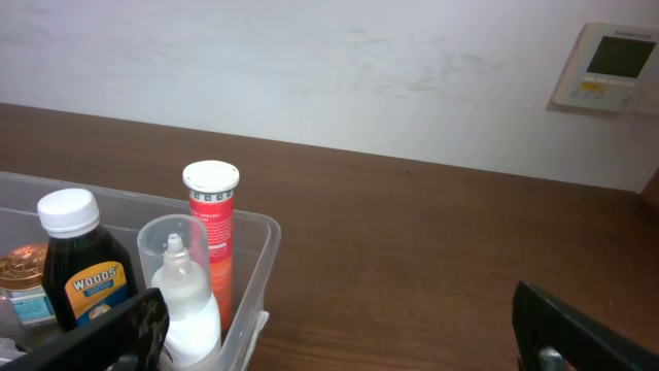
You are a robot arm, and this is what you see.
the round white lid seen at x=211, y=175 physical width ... 3 centimeters
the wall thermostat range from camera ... 51 centimeters
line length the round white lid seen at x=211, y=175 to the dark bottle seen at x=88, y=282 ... 12 centimeters
